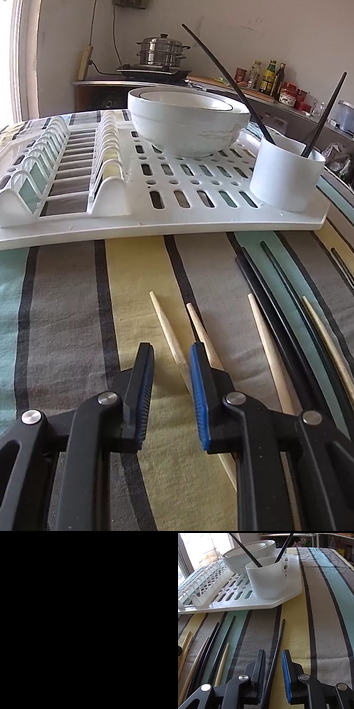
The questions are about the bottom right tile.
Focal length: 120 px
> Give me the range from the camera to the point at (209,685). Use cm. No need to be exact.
7
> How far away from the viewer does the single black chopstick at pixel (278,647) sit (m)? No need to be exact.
0.16
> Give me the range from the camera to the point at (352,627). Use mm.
157
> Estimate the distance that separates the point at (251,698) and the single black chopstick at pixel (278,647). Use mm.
103
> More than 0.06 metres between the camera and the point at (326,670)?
Yes
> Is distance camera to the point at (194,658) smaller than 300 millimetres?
Yes
